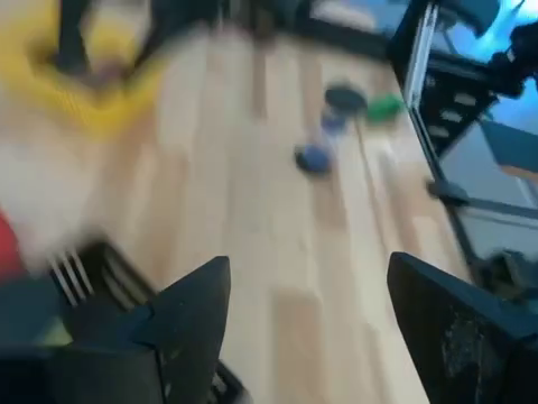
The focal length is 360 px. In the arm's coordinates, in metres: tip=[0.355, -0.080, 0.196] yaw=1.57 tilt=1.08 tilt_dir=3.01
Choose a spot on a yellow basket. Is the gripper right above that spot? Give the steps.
Yellow basket: pixel (7, 40)
Where the gripper would land: (237, 394)
Offset right in the picture ≈ -0.266 m
Offset up in the picture ≈ 0.313 m
Picture right, in the arm's axes = (cos(yaw), sin(yaw)) = (cos(1.57), sin(1.57)) = (0.001, 1.000)
Picture up, in the arm's axes = (-sin(yaw), cos(yaw)) = (-1.000, 0.001)
Move = offset right · picture right + offset up · picture up = -0.266 · (0.001, 1.000) + 0.313 · (-1.000, 0.001) = (-0.313, -0.266) m
Target = tip + move = (0.355, -0.080) + (-0.313, -0.266) = (0.042, -0.346) m
Distance to move = √((-0.313)² + (-0.266)²) = 0.411 m
Lined up (within 0.02 m)? 0.411 ≥ 0.02, so no
